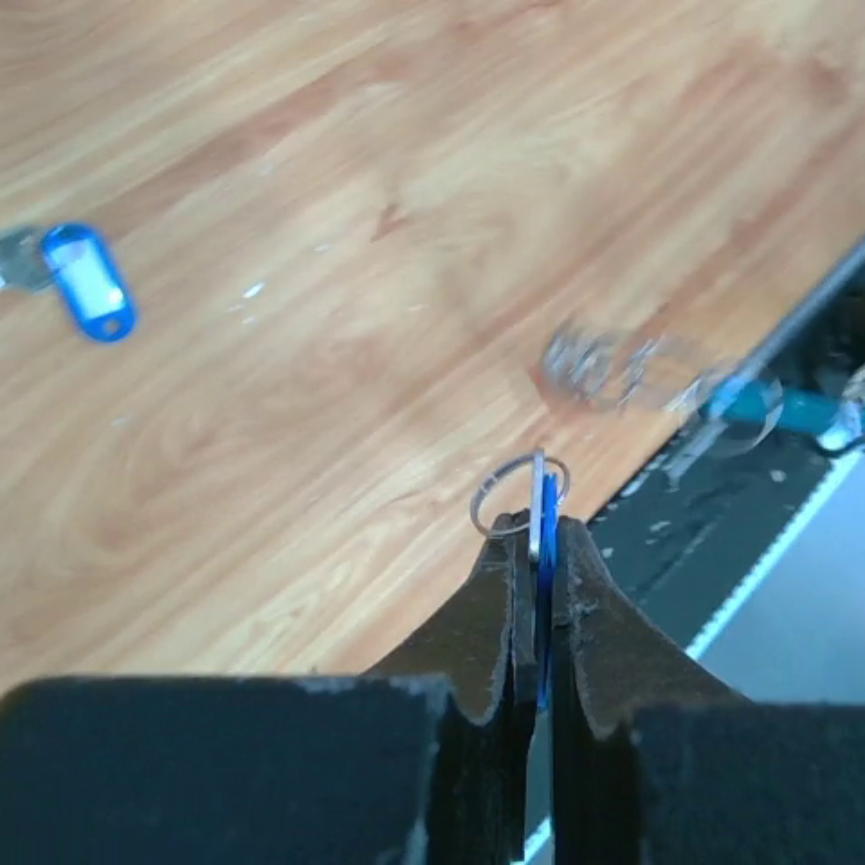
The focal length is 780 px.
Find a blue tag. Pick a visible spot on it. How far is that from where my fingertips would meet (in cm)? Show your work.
Where the fingertips would meet: at (541, 531), depth ≈ 14.9 cm
Blue tag: at (76, 253), depth ≈ 30.7 cm
Forward = object depth − fingertip depth = 30.7 − 14.9 = 15.8 cm
Right of the fingertips ≈ -18.7 cm
Down from the fingertips ≈ -9.2 cm
Distance = √(forward² + right² + down²) = √(15.8² + (-18.7)² + (-9.2)²) = 26.2 cm
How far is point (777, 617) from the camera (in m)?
0.56
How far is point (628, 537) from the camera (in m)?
0.48
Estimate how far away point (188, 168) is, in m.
0.33
